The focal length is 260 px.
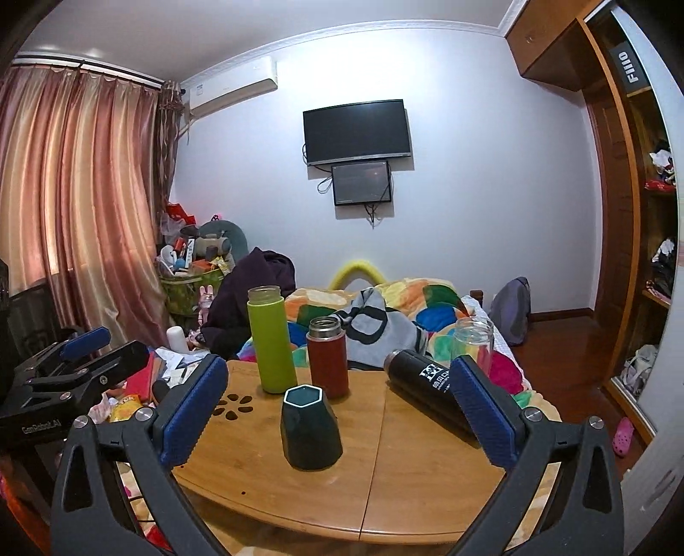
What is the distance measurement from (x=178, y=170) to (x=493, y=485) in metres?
2.82

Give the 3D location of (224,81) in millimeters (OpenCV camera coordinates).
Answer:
(-939, -1698, 1588)

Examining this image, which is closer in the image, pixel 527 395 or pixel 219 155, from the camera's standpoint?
pixel 527 395

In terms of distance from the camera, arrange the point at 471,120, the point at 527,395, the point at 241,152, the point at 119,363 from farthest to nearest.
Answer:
1. the point at 241,152
2. the point at 471,120
3. the point at 527,395
4. the point at 119,363

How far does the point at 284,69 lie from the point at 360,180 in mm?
1208

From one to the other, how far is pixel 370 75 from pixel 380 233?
48.81 inches

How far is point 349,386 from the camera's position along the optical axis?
43.5cm

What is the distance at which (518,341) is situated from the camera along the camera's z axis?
57.57 inches

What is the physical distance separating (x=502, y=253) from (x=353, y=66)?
5.964ft

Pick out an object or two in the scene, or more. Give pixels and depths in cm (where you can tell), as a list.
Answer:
- black flask (427, 385): 33.4 cm
- clear glass jar (472, 342)

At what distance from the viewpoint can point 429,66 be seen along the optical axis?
139.3 centimetres

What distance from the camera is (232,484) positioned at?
0.22 m

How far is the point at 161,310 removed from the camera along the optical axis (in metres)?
1.76

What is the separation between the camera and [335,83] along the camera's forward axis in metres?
1.58

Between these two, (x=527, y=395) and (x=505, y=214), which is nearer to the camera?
(x=527, y=395)

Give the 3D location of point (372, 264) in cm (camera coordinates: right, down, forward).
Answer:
(26.3, -14.7, 192.2)

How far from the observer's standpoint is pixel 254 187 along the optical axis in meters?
1.94

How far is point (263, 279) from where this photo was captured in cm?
114.0
